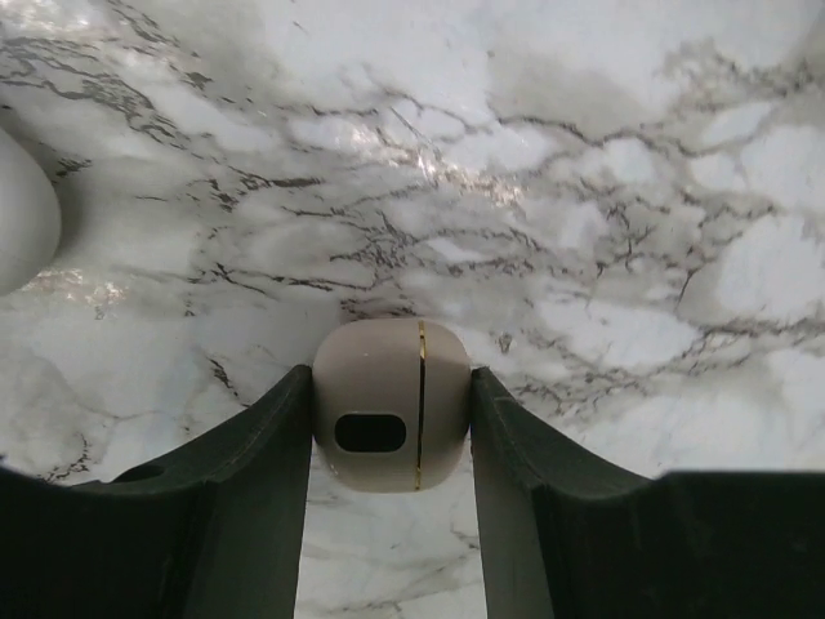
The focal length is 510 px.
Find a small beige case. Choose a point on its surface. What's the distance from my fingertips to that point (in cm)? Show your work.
Where the fingertips would meet: at (394, 379), depth ≈ 14.9 cm
Small beige case: at (391, 377), depth ≈ 12.9 cm
Forward = object depth − fingertip depth = 12.9 − 14.9 = -2.0 cm
Right of the fingertips ≈ 0.0 cm
Down from the fingertips ≈ -0.3 cm
Distance = √(forward² + right² + down²) = √((-2.0)² + 0.0² + (-0.3)²) = 2.0 cm
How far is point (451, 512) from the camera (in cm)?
19.1
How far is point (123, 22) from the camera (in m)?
0.11
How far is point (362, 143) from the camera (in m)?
0.14
